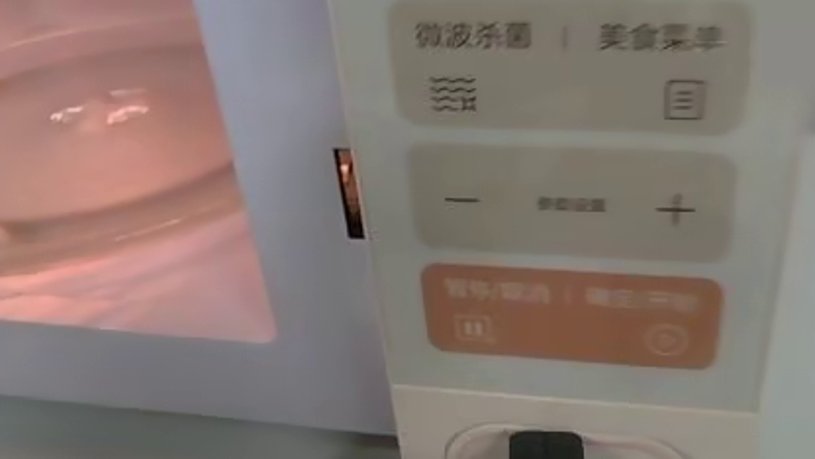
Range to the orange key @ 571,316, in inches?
6.1
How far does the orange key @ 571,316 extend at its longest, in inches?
2.3
